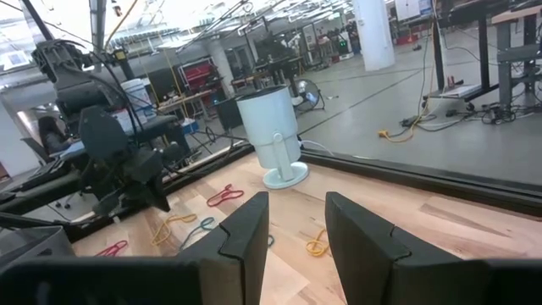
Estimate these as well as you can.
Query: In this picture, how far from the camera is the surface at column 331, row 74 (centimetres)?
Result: Roughly 484.9cm.
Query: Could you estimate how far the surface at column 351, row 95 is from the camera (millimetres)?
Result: Looks like 4643mm.
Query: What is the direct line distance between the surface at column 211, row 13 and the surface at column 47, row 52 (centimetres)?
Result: approx 444.6cm
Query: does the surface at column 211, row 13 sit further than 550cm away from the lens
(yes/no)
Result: no
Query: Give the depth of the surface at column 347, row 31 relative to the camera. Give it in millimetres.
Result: The surface at column 347, row 31 sits about 4673mm away.
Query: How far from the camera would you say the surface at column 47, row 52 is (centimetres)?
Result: The camera is 51.3cm from the surface at column 47, row 52.
